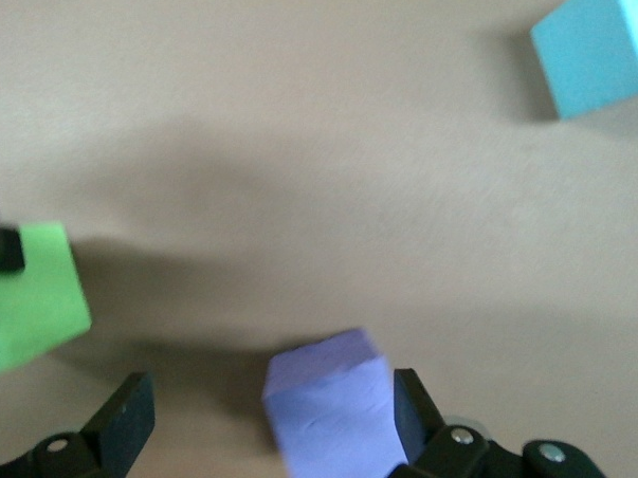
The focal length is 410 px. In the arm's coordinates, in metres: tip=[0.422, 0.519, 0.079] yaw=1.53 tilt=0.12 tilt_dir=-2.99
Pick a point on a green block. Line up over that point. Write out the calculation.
Green block: pixel (18, 314)
Going straight down, the gripper lands at: (286, 326)
Offset right in the picture ≈ -0.108 m
Offset up in the picture ≈ 0.024 m
Picture right, in the arm's axes = (cos(yaw), sin(yaw)) = (cos(1.53), sin(1.53)) = (0.041, 0.999)
Picture up, in the arm's axes = (-sin(yaw), cos(yaw)) = (-0.999, 0.041)
Move = offset right × picture right + offset up × picture up = -0.108 × (0.041, 0.999) + 0.024 × (-0.999, 0.041) = (-0.028, -0.107) m
Target = tip + move = (0.422, 0.519) + (-0.028, -0.107) = (0.394, 0.412) m
Distance to move = √((-0.028)² + (-0.107)²) = 0.111 m
Already lined up (within 0.02 m)? 0.111 ≥ 0.02, so no
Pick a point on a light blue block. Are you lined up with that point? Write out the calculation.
Light blue block: pixel (587, 39)
Going straight down, the gripper lands at: (286, 326)
Offset right in the picture ≈ 0.158 m
Offset up in the picture ≈ 0.154 m
Picture right, in the arm's axes = (cos(yaw), sin(yaw)) = (cos(1.53), sin(1.53)) = (0.041, 0.999)
Picture up, in the arm's axes = (-sin(yaw), cos(yaw)) = (-0.999, 0.041)
Move = offset right × picture right + offset up × picture up = 0.158 × (0.041, 0.999) + 0.154 × (-0.999, 0.041) = (-0.147, 0.164) m
Target = tip + move = (0.422, 0.519) + (-0.147, 0.164) = (0.275, 0.683) m
Distance to move = √((-0.147)² + 0.164²) = 0.220 m
Lined up (within 0.02 m)? 0.220 ≥ 0.02, so no
